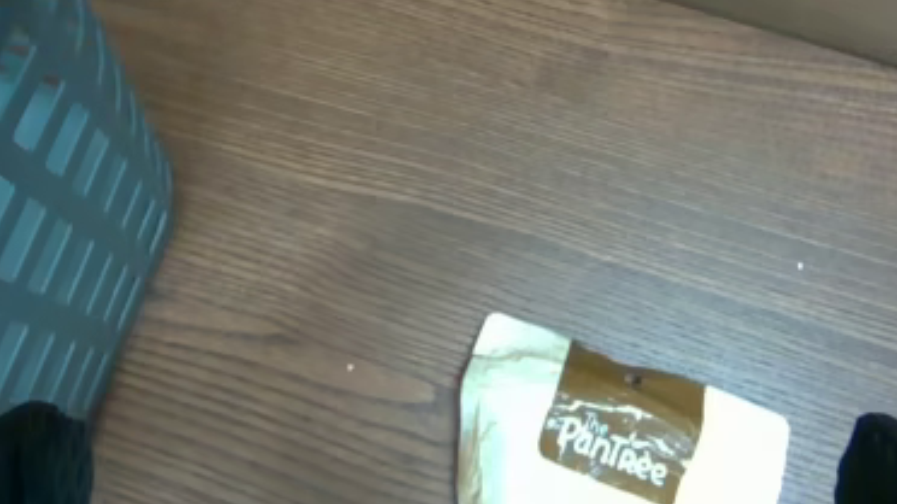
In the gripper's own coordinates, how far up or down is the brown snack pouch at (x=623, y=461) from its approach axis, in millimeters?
Go 203 mm down.
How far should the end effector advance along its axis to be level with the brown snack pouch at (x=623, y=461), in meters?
About 0.192 m along the axis.
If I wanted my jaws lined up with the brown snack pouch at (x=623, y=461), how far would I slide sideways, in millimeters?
Approximately 77 mm right.
